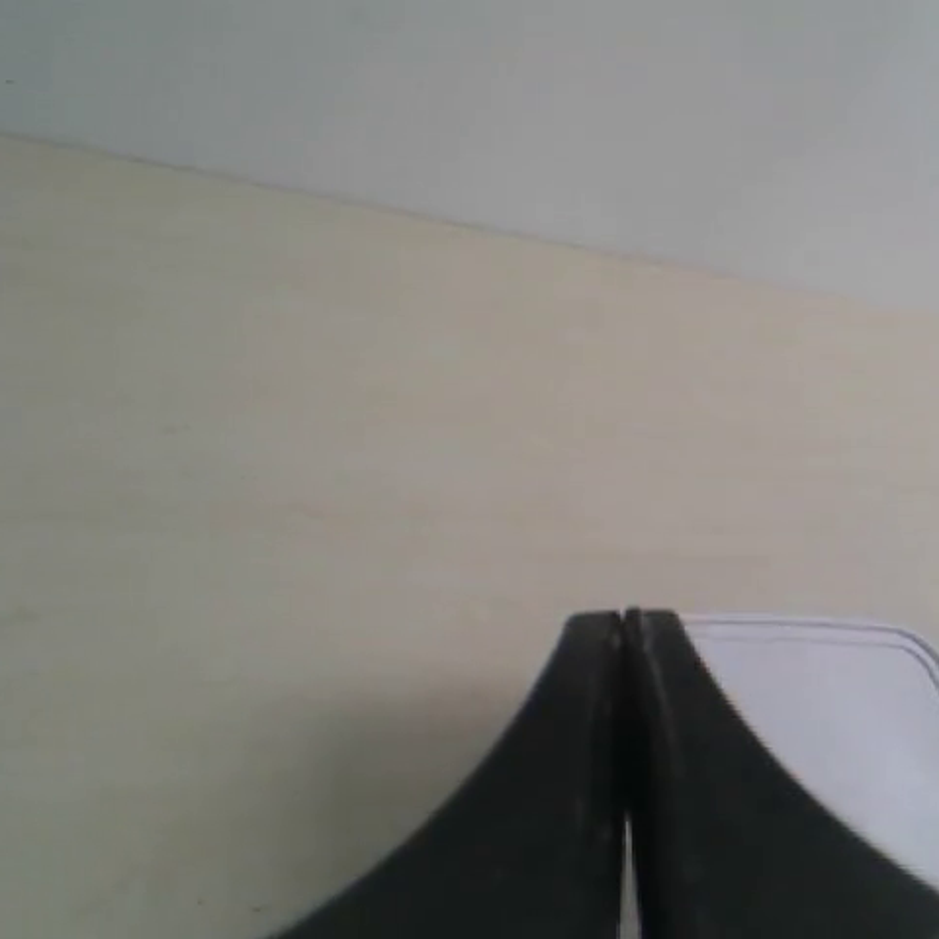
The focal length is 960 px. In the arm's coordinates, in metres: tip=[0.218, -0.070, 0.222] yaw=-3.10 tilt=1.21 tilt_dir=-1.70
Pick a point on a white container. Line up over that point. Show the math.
White container: at (871, 752)
Where the gripper would land: below the picture
Offset right in the picture: about 0.243 m
Offset up in the picture: about 0.164 m
Picture right, in the arm's axes = (cos(yaw), sin(yaw)) = (cos(-3.10), sin(-3.10)) = (-0.999, -0.042)
Picture up, in the arm's axes = (-sin(yaw), cos(yaw)) = (0.042, -0.999)
Move = offset right * picture right + offset up * picture up = 0.243 * (-0.999, -0.042) + 0.164 * (0.042, -0.999) = (-0.236, -0.174) m
Goal = tip + move = (0.218, -0.070) + (-0.236, -0.174) = (-0.018, -0.244) m
Distance to move = sqrt((-0.236)^2 + (-0.174)^2) = 0.293 m
Lined up already (within 0.02 m)? 0.293 >= 0.02, so no
